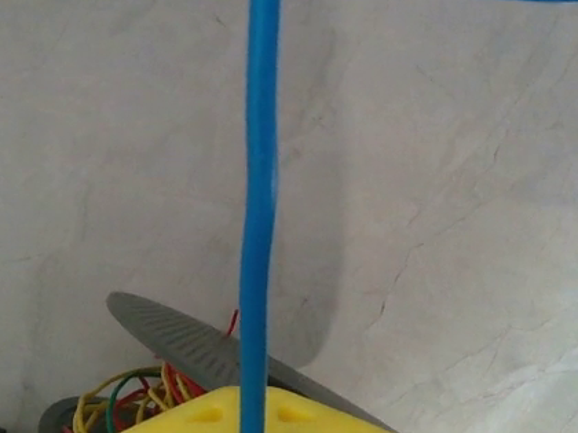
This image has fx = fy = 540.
[request] Compute the depth of pixel (478, 46) in camera coordinates. In cm, please. Round it.
[reply] 41
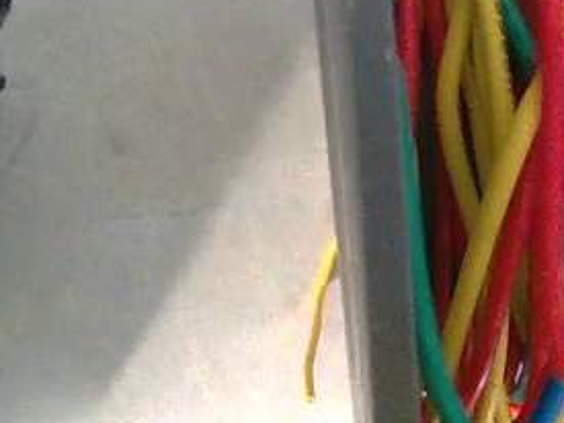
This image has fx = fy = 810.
[request] Compute the depth of pixel (78, 337) in camera coordinates. In cm, please. Round it.
[reply] 23
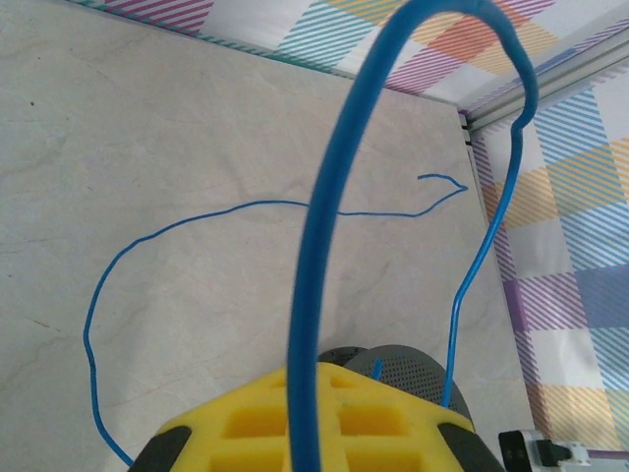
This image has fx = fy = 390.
[request] Compute the depth of the spool seen at (418, 366) in camera coordinates. In cm, please. Round it.
[reply] 36
